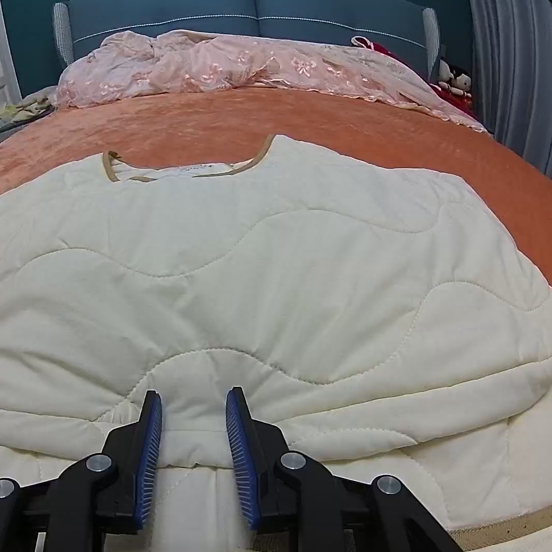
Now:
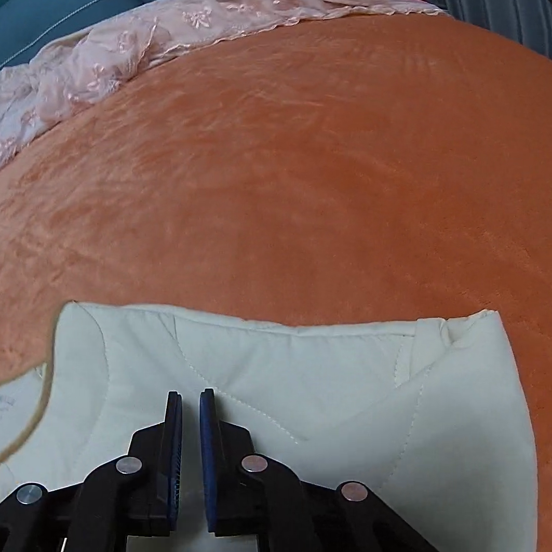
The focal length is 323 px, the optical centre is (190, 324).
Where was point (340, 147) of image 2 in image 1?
[393, 155]
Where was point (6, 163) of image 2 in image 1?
[106, 102]
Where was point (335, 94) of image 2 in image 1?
[393, 140]
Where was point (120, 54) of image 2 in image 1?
[237, 65]
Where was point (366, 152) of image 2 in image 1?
[405, 160]
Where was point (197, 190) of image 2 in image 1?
[318, 143]
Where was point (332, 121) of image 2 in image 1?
[389, 147]
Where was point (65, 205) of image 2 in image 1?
[210, 126]
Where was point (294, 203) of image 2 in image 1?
[371, 160]
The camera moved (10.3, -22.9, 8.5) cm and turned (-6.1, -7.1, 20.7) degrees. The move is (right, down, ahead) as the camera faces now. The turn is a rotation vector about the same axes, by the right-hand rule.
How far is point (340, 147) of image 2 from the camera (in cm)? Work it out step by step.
In image 1: (393, 155)
Lens distortion: too large to triangulate
Depth ≈ 18.8 cm
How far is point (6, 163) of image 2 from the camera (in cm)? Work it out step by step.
In image 1: (106, 102)
Lens distortion: too large to triangulate
Depth ≈ 76.3 cm
